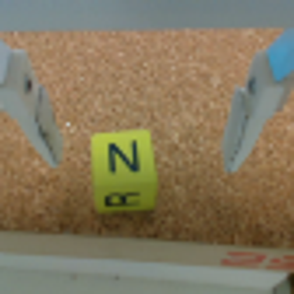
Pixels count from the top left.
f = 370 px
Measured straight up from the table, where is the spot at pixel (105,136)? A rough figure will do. Its height is 4 cm.
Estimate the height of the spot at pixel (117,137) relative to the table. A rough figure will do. It's 4 cm up.
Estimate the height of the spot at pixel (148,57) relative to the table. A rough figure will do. It's 0 cm up.
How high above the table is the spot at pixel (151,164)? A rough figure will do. It's 4 cm up.
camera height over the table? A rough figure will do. It's 21 cm up.
